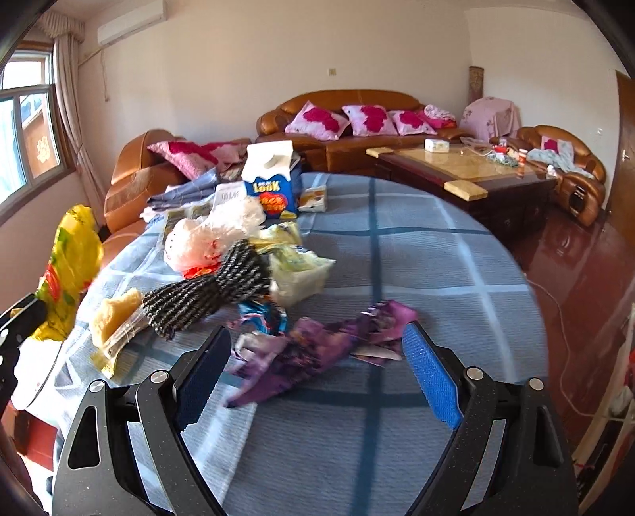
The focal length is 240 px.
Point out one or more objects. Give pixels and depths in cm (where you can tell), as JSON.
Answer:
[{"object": "blue checked tablecloth", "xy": [397, 258], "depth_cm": 25.3}, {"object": "pale clear bag", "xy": [301, 270]}, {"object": "black-and-white striped knit", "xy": [214, 286], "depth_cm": 18.4}, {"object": "crumpled purple wrapper", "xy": [310, 353], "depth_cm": 14.8}, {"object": "blue foil wrapper", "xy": [261, 317], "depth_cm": 17.7}, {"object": "clear packet", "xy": [118, 341]}]

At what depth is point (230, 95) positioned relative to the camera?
2.043 metres

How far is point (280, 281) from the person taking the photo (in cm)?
19.0

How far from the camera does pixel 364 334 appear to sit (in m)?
0.165

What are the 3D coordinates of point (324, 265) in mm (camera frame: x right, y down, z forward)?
(8, 4, 204)

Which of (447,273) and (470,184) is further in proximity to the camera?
(470,184)

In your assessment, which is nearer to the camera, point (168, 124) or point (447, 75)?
point (168, 124)

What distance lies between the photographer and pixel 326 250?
28.2cm

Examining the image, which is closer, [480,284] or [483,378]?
[483,378]

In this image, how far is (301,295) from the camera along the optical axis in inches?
7.99

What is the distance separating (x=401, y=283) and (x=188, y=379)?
7.93 inches

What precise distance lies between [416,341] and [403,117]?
8.787ft

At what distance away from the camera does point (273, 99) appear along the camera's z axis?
220.9 cm

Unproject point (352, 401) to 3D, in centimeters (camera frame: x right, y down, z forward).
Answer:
(2.5, 9.5, 14.3)

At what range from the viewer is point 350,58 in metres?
2.126

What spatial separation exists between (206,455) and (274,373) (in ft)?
0.262

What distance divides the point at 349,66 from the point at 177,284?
3.084m

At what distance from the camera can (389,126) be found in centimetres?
208.3
